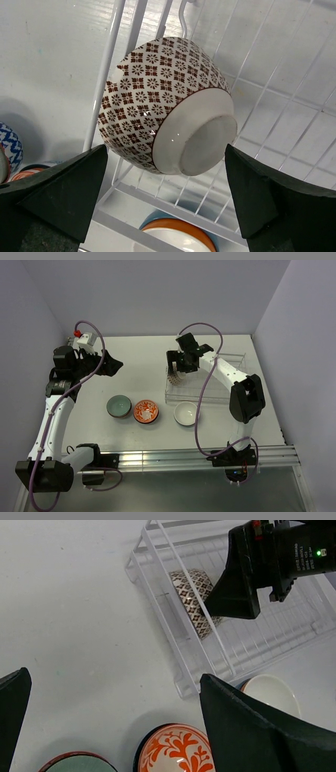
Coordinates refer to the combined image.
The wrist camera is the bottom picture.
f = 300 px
TCP lateral offset to the brown bowl at (x=193, y=600) ... Right: 0.09 m
the orange-red bowl at (x=179, y=770) horizontal side vs hand ... Right
forward distance from the fingertips along the tool axis to the orange-red bowl at (x=179, y=770) ... 0.04 m
